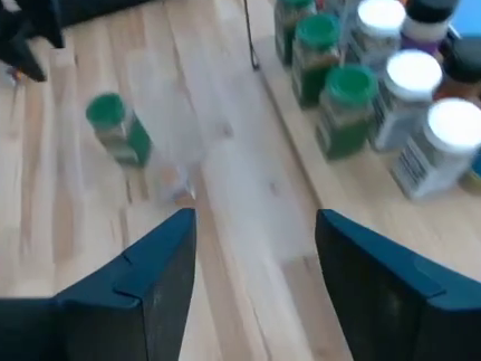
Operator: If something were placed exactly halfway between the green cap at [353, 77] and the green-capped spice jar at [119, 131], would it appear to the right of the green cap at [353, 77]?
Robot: no
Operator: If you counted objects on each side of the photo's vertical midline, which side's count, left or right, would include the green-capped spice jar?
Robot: left
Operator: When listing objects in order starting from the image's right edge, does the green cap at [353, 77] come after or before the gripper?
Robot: before
